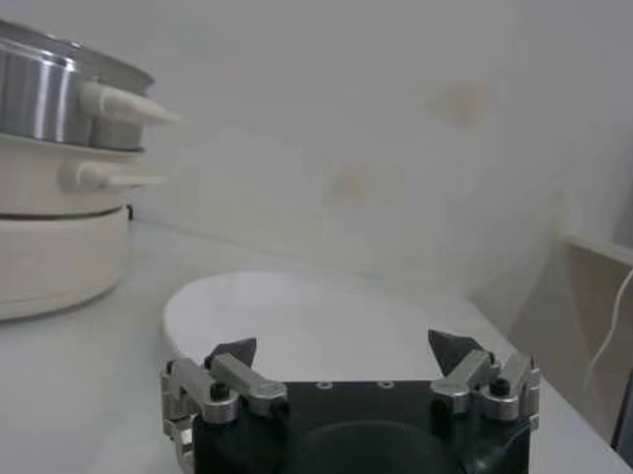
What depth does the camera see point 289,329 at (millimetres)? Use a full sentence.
The camera sees point 289,329 at a depth of 448 mm.
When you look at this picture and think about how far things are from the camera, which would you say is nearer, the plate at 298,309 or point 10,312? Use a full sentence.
In the comparison between the plate at 298,309 and point 10,312, the closer to the camera is point 10,312.
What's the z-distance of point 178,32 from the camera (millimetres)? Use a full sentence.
The camera sees point 178,32 at a depth of 719 mm.
